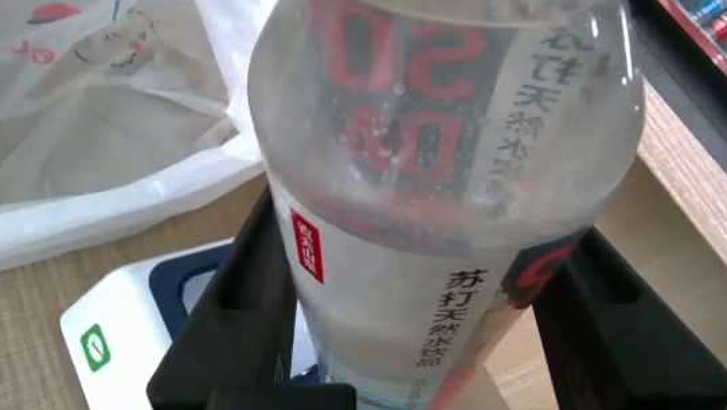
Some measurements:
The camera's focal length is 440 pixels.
[request] Tell me the distance between the point at (61,121) and the scanner at (140,332). Round it. Answer in a sentence.
[reply] The straight-line distance between the point at (61,121) and the scanner at (140,332) is 6 inches.
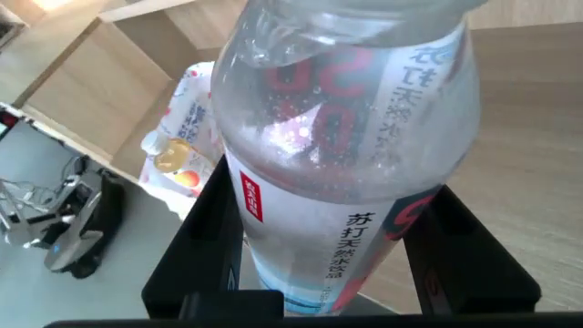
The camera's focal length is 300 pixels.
[request] Tell me the distance between the point at (115,129) and the point at (552,307). Round it. Answer in a sentence.
[reply] The straight-line distance between the point at (115,129) and the point at (552,307) is 41 inches.
